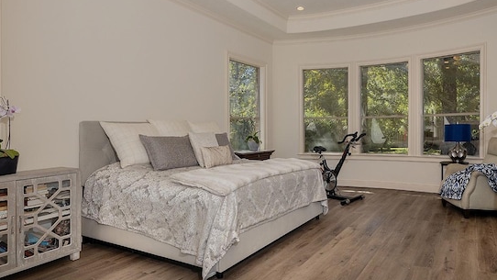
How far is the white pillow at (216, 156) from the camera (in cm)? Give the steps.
Opposite edges: (202, 158), (231, 152)
True span ≈ 32.9 cm
Span in pixels = √((231 − 202)² + (158 − 152)²) = 30 px
Focal length ≈ 360 px
Depth = focal length × true span ÷ span in pixels = 360 × 32.9 ÷ 30 = 394.8 cm
